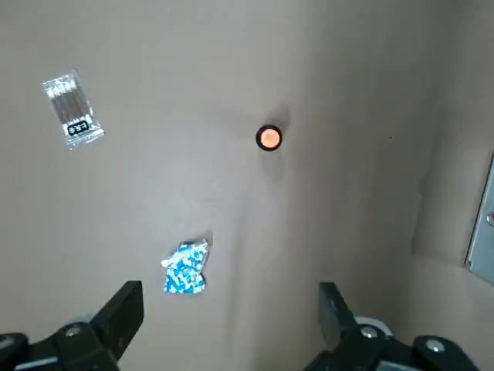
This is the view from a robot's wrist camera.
Operator: Is the blue-and-white packet at (184,268) small enough across to fit a 7.8 in opening? Format: JSON
Robot: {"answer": true}
Operator: Checking: how far is the blue-and-white packet at (184,268) from my camera right now, in inches? Format: JSON
Robot: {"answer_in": 23.4}
Operator: If I'm looking through this camera, how far away is the brown table at (346,93), in inches? Format: JSON
Robot: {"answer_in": 21.7}
Operator: What's the as-the-crow-flies distance from the metal box at (482,225) to the brown table at (346,93), in inches? Format: JSON
Robot: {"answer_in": 14.5}
Operator: Estimate, in the real 3D scene, the distance from the blue-and-white packet at (184,268) to the orange-capped bottle at (268,137). Report lengths in inches. Format: JSON
Robot: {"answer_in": 12.2}
